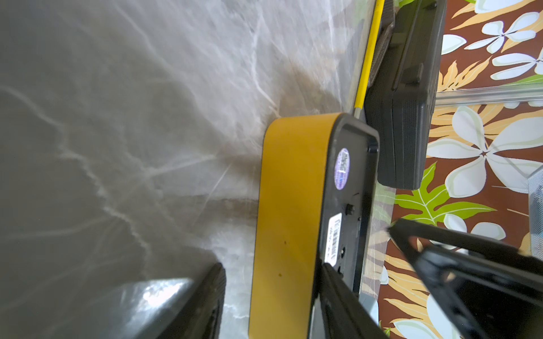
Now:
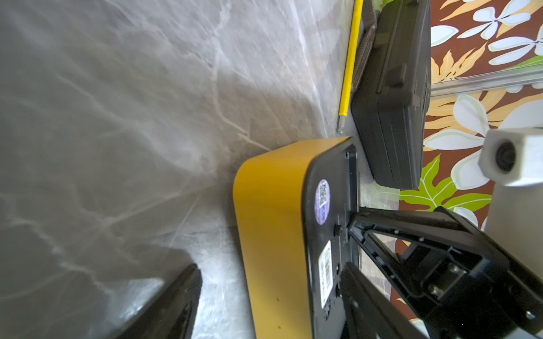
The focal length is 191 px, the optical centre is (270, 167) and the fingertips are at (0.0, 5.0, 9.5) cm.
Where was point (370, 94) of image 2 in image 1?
[385, 91]
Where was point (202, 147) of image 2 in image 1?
[238, 113]
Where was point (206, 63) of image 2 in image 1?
[249, 27]
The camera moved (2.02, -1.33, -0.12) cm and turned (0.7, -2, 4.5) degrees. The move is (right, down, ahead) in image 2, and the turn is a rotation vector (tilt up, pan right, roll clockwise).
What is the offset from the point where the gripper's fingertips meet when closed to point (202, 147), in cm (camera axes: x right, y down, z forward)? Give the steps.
Match in image 1: (238, 113)
Lens distortion: small
Without the rotation = (238, 113) rotated by (-0.7, 2, -4.5) degrees = (241, 118)
Shift in x = 241 − 202 = 39 px
Pixels from centre = 241 − 270 = -29 px
Depth = (focal length × move right − pixels from centre × move ahead) ÷ shift = (191 × 2.02 − (-29) × (-0.12)) ÷ 39 = (385.82 − 3.48) ÷ 39 = 382.34 ÷ 39 = 9.8 cm
Right of the camera = (x − centre x) × depth ÷ focal length = (202 − 270) × 9.8 ÷ 191 = -3.5 cm
Down from the camera = (y − centre y) × depth ÷ focal length = (147 − 167) × 9.8 ÷ 191 = -1.0 cm
Offset = (right, down, depth) − fingertips = (-3.5, -1.0, 9.8) − (0.0, 5.0, 9.5) = (-3.5, -6.0, 0.3) cm
Between the fingers? no
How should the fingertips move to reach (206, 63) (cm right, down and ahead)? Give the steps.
Match in image 1: (249, 27)
Lens distortion: small
Without the rotation = (249, 27) rotated by (-0.7, 2, -4.5) degrees = (245, 33)
Shift in x = 245 − 206 = 39 px
Pixels from centre = 245 − 270 = -25 px
Depth = (focal length × move right − pixels from centre × move ahead) ÷ shift = (191 × 2.02 − (-25) × (-0.12)) ÷ 39 = (385.82 − 3) ÷ 39 = 382.82 ÷ 39 = 9.8 cm
Right of the camera ≈ -3.3 cm
Down from the camera ≈ -5.0 cm
Offset = (right, down, depth) − fingertips = (-3.3, -5.0, 9.8) − (0.0, 5.0, 9.5) = (-3.3, -10.0, 0.3) cm
Between the fingers? no
